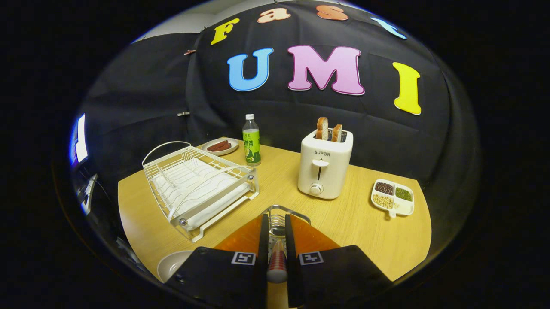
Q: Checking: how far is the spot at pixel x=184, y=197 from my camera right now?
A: 31.9 cm
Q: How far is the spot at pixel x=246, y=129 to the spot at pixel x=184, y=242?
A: 42.6 cm
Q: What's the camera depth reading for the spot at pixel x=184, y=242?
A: 19.6 cm
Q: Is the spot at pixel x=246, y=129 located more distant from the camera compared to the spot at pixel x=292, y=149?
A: no
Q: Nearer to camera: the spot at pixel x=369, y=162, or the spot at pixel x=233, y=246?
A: the spot at pixel x=233, y=246
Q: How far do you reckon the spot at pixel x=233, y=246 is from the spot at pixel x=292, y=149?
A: 65.6 cm
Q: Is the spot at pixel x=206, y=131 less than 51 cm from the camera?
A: no
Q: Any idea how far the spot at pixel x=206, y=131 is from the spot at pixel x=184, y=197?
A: 80.0 cm
